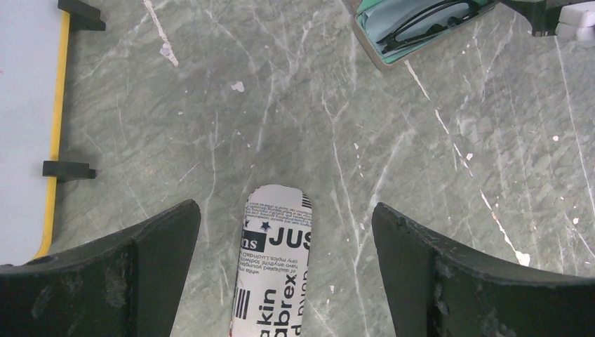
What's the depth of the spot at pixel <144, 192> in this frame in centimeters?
28.8 cm

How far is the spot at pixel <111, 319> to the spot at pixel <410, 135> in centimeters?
31.1 cm

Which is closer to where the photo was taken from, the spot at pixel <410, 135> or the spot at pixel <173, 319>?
the spot at pixel <173, 319>

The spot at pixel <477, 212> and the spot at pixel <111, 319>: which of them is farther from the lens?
the spot at pixel <477, 212>

